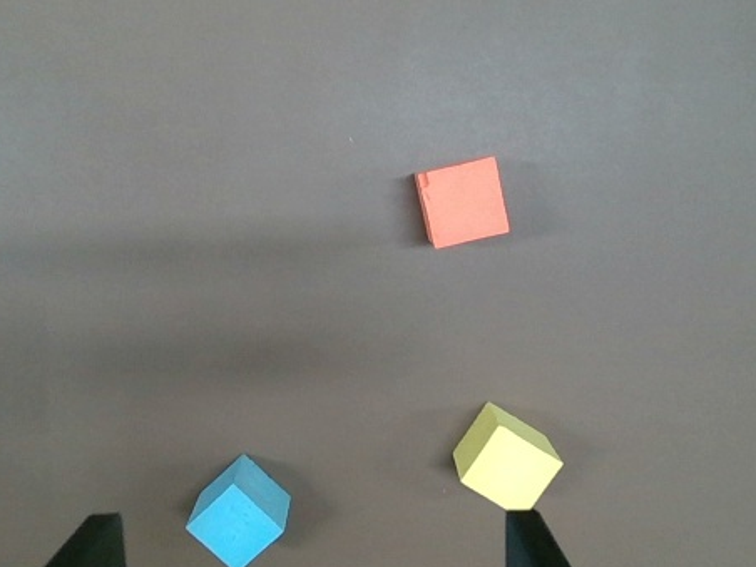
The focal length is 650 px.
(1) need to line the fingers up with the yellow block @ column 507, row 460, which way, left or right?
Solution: right
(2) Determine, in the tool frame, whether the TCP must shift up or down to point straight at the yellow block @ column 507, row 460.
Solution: down
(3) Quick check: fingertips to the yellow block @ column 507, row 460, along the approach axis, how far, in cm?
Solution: 35.2 centimetres
